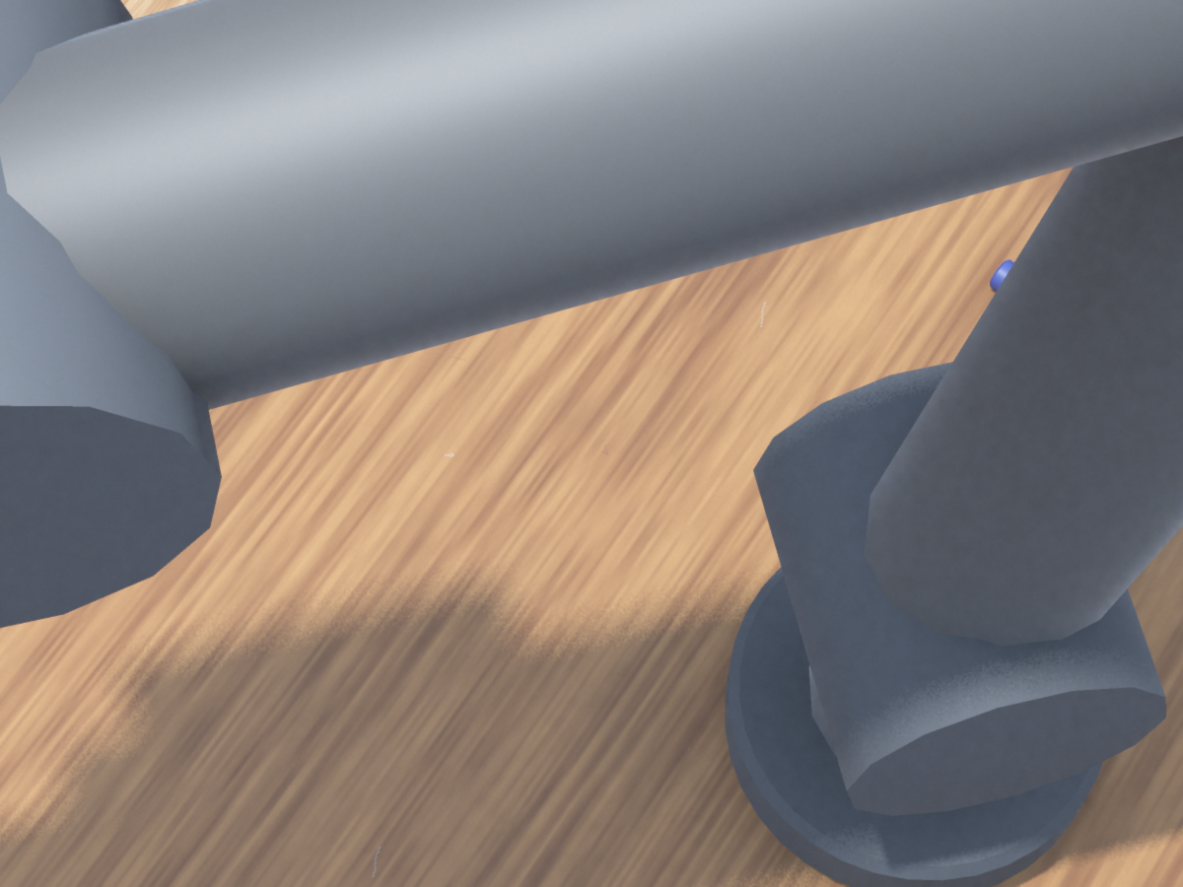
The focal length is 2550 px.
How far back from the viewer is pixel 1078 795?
934 mm

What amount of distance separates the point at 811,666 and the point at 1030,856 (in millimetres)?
146

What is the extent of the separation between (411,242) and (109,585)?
11.8 centimetres

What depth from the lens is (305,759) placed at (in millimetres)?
975

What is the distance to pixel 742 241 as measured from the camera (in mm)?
524

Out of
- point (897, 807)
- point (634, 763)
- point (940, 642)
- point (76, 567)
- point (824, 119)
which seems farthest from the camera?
point (634, 763)

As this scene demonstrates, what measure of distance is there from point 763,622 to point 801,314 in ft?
0.511

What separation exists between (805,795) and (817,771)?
1.1 centimetres

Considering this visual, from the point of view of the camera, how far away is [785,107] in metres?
0.499

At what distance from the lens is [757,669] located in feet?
3.130

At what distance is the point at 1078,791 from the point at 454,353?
0.309 m

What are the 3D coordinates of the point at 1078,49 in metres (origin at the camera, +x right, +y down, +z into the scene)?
(0.095, -0.077, 0.497)

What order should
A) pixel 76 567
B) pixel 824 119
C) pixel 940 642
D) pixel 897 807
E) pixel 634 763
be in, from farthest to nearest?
pixel 634 763 > pixel 897 807 > pixel 940 642 > pixel 76 567 > pixel 824 119

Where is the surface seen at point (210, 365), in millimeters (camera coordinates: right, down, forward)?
(-78, -16, 523)

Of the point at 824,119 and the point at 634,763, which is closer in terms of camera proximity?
the point at 824,119

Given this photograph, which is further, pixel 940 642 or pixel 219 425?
pixel 219 425

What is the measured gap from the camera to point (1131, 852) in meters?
0.960

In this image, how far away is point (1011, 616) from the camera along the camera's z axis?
30.66 inches

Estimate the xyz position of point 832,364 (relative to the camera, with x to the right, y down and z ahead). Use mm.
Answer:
(99, -33, 1048)

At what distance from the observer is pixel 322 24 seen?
0.508 meters

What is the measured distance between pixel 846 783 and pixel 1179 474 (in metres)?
0.187

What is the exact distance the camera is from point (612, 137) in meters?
0.500
